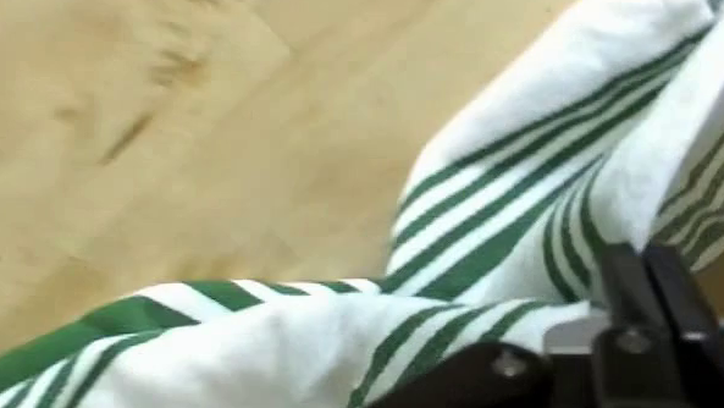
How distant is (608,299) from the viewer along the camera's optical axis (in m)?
0.145

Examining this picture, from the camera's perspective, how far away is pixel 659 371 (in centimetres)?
11.5

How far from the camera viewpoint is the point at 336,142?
38.5cm

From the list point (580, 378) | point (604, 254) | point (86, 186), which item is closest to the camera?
point (580, 378)

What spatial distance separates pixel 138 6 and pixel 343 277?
143 mm

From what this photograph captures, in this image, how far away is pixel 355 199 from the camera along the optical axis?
1.297ft

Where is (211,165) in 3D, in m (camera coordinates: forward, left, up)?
(0.394, 0.063, 0.016)

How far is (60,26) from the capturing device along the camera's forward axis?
1.215 ft

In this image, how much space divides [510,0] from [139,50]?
0.150 metres

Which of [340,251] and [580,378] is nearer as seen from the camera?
[580,378]

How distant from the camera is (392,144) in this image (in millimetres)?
384

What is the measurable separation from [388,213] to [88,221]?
0.429 ft

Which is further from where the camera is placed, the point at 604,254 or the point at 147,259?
the point at 147,259

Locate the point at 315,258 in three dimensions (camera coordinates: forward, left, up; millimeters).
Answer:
(409, 20, -25)

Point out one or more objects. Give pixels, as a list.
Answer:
- towel (221, 379)

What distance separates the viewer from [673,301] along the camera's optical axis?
136 mm

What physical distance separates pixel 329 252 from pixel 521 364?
0.292 meters

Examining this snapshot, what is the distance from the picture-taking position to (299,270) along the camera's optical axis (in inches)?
16.24
